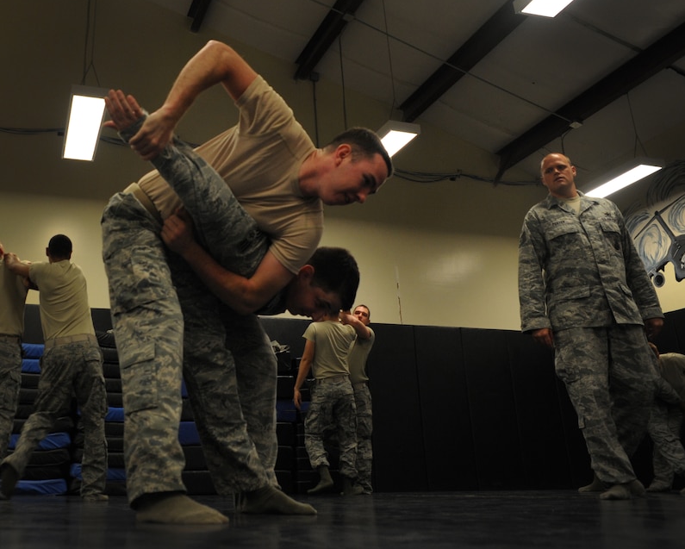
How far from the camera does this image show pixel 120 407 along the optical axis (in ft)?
17.8

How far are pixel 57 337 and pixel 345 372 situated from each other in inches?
80.6

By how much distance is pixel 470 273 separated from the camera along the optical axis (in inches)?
327

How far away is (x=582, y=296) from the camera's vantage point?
2790 millimetres

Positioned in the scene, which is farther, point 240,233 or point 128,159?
point 128,159

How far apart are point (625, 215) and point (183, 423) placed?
5487 millimetres

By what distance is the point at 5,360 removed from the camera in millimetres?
3690

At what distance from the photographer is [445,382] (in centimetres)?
693

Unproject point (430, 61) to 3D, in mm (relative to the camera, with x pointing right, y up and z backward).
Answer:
(977, 2367, -7420)

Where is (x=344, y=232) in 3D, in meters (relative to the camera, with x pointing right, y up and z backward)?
(0.02, 0.49, -7.77)

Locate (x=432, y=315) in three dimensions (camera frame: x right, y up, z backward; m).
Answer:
(1.07, -0.48, -7.91)

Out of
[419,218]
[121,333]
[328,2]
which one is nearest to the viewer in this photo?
[121,333]

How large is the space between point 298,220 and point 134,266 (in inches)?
15.6

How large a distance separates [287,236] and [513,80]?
626 centimetres

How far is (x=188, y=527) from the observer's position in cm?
111

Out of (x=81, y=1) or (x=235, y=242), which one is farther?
(x=81, y=1)

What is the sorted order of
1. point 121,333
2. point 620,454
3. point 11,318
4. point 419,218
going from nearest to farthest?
point 121,333 < point 620,454 < point 11,318 < point 419,218

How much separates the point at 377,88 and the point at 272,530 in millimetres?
7539

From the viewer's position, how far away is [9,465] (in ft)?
10.8

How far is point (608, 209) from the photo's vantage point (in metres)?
3.11

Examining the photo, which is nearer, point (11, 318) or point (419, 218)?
point (11, 318)

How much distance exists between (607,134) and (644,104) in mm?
577

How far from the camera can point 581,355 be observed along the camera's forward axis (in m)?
2.70
